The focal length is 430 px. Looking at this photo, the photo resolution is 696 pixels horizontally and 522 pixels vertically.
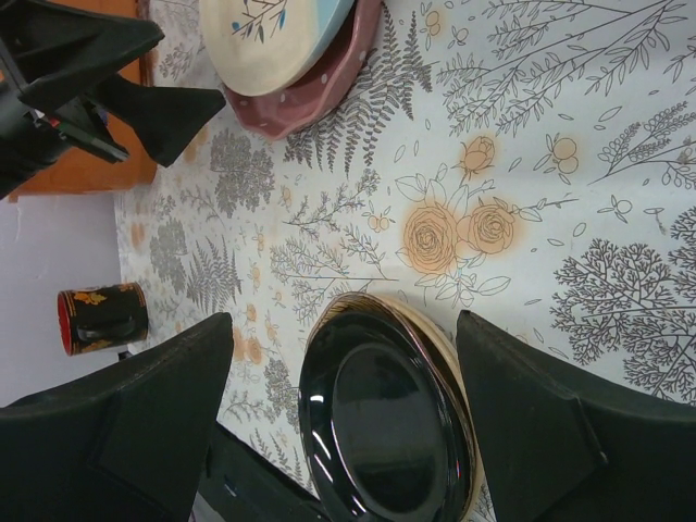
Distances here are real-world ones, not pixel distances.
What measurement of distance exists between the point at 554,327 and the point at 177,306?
1.683 ft

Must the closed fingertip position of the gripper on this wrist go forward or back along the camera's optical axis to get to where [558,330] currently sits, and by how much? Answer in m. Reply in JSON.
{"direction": "forward", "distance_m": 0.055}

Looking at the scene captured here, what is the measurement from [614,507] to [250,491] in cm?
49.4

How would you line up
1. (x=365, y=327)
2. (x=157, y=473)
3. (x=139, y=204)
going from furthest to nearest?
(x=139, y=204) > (x=365, y=327) > (x=157, y=473)

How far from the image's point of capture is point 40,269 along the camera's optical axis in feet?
2.454

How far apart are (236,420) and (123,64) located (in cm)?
37.8

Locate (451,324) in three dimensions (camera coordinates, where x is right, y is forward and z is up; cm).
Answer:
(6.1, 25.0, -3.4)

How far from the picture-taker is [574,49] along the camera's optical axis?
185 millimetres

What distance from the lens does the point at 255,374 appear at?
1.446 ft

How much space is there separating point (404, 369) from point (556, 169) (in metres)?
0.129

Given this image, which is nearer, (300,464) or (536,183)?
(536,183)

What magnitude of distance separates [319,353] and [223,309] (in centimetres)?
21.9

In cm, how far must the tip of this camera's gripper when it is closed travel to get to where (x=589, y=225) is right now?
12.2

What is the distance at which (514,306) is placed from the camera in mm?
220

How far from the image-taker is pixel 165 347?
0.105 metres

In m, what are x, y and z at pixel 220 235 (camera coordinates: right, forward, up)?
(-0.140, 0.465, 0.033)

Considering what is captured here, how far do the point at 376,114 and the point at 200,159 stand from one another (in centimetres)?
27.9

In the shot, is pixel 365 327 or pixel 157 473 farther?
pixel 365 327

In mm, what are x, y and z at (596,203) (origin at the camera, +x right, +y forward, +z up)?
(109, 186, 27)

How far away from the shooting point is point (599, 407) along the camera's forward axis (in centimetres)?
6.8

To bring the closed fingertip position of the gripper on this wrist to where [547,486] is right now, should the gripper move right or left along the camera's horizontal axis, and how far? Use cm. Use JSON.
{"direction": "right", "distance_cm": 3.9}

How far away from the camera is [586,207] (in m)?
0.189

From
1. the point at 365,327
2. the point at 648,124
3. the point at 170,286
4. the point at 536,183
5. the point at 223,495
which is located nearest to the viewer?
the point at 648,124

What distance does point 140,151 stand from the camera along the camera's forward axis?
57.1 centimetres

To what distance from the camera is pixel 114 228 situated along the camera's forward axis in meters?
0.819

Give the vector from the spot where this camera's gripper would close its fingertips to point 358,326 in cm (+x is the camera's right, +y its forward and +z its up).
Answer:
(0.8, 11.7, -1.9)

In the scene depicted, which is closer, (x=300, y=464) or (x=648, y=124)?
(x=648, y=124)
